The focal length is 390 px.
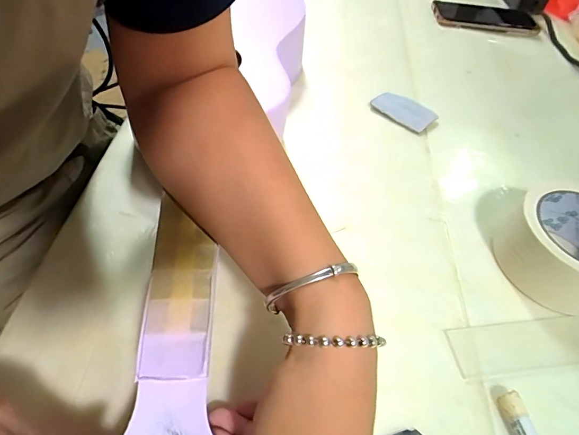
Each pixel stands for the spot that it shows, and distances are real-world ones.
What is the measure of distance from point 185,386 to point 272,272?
0.07 meters

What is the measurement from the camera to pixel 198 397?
8.01 inches

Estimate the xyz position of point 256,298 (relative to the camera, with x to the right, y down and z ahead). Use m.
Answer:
(-0.024, 0.060, 0.292)

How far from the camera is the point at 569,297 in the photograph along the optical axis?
284mm

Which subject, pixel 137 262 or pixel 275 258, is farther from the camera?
pixel 137 262

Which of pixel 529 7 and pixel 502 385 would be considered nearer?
pixel 502 385

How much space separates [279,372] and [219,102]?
14.9 cm

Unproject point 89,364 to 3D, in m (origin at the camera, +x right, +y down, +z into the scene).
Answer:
(-0.130, 0.095, 0.257)

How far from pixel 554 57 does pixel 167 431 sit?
0.69 m

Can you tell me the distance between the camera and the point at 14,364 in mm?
254

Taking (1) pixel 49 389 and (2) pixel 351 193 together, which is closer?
(1) pixel 49 389

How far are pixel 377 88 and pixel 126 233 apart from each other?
1.124ft

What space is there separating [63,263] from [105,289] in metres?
0.04

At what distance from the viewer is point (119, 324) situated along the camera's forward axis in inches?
10.80

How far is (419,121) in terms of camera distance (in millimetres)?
429

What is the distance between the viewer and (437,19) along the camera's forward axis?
62.1 centimetres

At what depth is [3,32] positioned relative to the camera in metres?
0.14

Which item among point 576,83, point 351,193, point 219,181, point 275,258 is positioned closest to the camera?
point 275,258

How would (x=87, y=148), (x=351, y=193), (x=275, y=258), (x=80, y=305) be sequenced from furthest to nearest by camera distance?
1. (x=351, y=193)
2. (x=87, y=148)
3. (x=80, y=305)
4. (x=275, y=258)

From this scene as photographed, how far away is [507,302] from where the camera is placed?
29.7 cm

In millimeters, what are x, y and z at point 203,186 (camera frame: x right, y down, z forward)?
(-50, -18, 229)

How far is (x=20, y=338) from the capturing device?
0.876ft

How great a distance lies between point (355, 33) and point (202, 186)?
19.45 inches
